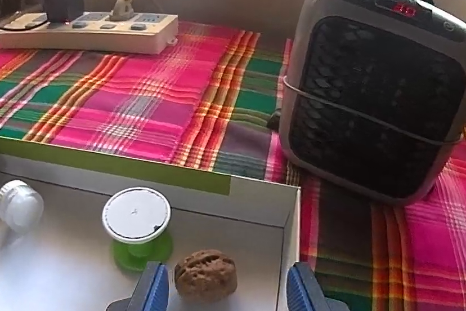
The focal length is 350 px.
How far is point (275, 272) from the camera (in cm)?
18.3
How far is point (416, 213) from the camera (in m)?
0.225
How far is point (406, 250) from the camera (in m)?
0.200
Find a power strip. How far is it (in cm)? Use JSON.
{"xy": [147, 33], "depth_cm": 35.1}
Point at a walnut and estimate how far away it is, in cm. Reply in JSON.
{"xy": [206, 275], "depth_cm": 15.4}
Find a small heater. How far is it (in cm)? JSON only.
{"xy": [381, 81], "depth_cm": 17.3}
